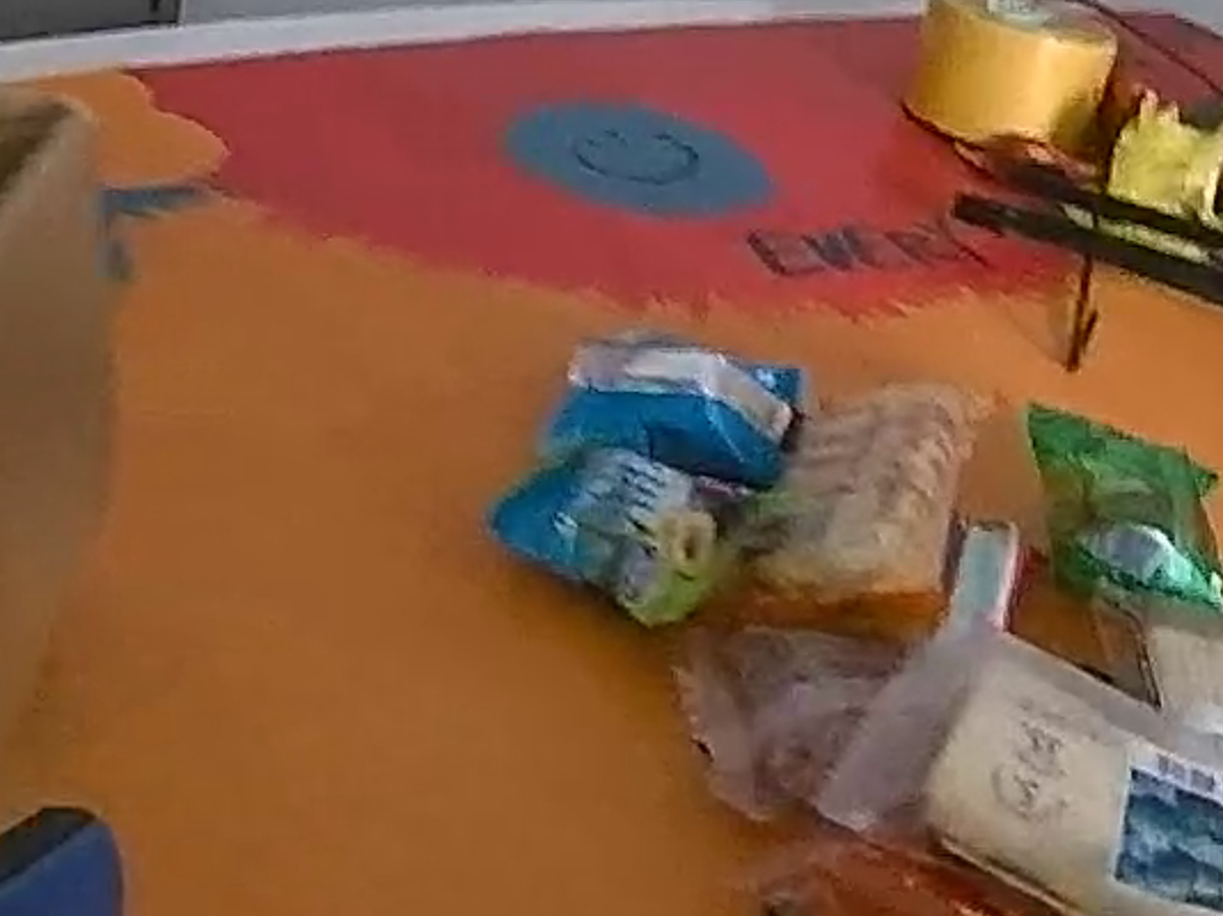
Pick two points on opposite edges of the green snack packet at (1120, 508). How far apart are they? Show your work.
Real span ≈ 4.0 cm
Edge pixels: (1046, 517), (1206, 499)
Apparent span = √((1206 - 1046)² + (517 - 499)²) = 161 px
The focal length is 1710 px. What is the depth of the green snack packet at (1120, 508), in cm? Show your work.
Depth = focal length · real span / apparent span = 1710 · 4.0 / 161 = 42.5 cm
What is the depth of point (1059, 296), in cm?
56.6
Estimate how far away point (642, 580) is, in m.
0.35
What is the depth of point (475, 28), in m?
0.66
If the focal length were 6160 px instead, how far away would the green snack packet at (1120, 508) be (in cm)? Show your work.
Depth = focal length · real span / apparent span = 6160 · 4.0 / 161 = 153.0 cm
